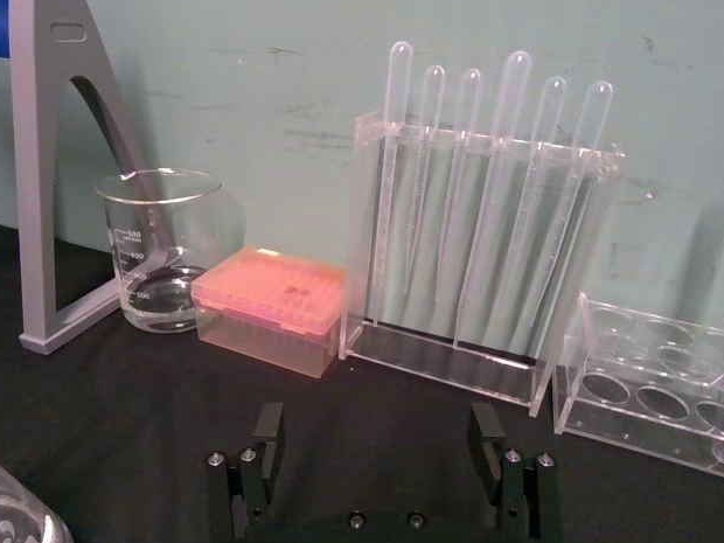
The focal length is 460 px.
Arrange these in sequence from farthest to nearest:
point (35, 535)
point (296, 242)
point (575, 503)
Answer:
point (296, 242) > point (575, 503) > point (35, 535)

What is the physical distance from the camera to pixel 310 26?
33.5cm

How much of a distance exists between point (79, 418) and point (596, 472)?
0.33 meters

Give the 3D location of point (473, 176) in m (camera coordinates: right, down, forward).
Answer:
(0.082, -0.069, 0.337)

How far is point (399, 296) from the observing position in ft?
1.32

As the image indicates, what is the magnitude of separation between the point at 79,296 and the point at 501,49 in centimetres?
40.7

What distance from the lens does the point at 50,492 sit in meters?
0.25

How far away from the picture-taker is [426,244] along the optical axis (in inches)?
14.71

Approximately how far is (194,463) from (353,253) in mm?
179

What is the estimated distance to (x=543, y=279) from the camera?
35.1 centimetres

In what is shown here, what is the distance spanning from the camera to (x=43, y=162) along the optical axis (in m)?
0.31

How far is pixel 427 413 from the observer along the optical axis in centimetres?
32.5

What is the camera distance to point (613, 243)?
1.089 feet

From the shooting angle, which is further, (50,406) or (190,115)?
(190,115)

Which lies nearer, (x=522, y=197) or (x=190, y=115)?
(x=522, y=197)

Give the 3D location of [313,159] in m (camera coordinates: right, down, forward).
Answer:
(-0.040, -0.093, 0.380)

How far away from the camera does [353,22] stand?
32.5cm

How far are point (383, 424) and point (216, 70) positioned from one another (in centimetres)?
30.7

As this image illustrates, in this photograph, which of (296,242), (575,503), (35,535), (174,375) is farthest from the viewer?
(296,242)

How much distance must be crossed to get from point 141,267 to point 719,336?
1.389 ft

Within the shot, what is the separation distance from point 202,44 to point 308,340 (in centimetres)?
25.4

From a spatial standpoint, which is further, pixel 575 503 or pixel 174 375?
pixel 174 375

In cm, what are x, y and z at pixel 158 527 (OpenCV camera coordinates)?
(-10.6, 13.4, 23.7)
